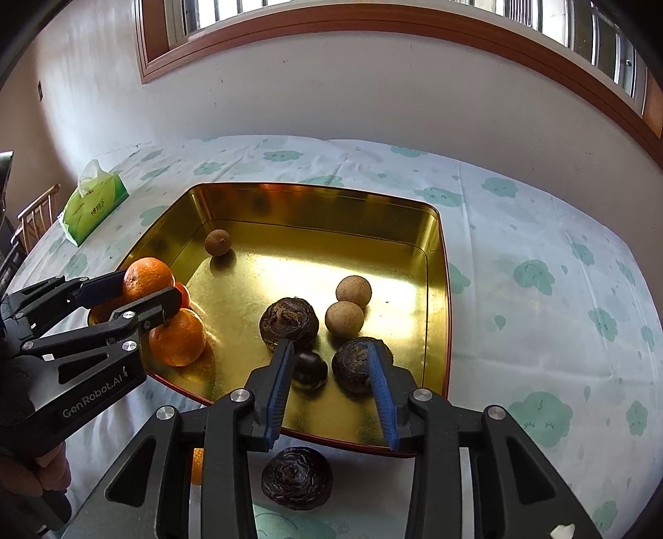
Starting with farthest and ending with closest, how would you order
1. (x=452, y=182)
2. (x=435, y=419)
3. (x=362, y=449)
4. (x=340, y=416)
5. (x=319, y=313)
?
1. (x=452, y=182)
2. (x=319, y=313)
3. (x=340, y=416)
4. (x=362, y=449)
5. (x=435, y=419)

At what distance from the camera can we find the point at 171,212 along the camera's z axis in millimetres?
203

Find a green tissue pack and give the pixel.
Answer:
[93,203]

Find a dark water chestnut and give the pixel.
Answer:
[356,368]

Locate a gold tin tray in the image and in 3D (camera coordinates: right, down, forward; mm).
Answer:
[314,203], at (-14, -69, 218)

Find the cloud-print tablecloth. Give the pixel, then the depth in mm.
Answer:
(538, 248), 228 mm

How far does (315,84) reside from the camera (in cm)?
43.1

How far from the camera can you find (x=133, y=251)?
166 mm

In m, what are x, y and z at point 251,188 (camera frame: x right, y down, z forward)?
(-0.074, -0.087, 0.219)

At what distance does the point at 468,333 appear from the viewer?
0.170 metres

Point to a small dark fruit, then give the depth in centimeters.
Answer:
(308,368), 14.2 centimeters

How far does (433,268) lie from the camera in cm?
18.2

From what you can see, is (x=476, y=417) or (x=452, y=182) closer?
(x=476, y=417)

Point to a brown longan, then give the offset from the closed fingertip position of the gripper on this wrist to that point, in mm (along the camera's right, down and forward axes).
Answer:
(218, 243), offset (-101, -71, 81)

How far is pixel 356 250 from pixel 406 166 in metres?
0.199

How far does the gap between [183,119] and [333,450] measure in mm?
893

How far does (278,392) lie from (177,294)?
10.7 cm

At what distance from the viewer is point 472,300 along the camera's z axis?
0.188 metres

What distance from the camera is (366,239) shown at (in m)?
0.233

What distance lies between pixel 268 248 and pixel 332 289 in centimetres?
7.6

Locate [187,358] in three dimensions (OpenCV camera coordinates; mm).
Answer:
(-94, 50, 145)

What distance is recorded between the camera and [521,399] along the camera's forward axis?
0.431 feet

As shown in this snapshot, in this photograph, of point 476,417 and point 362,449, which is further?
point 362,449
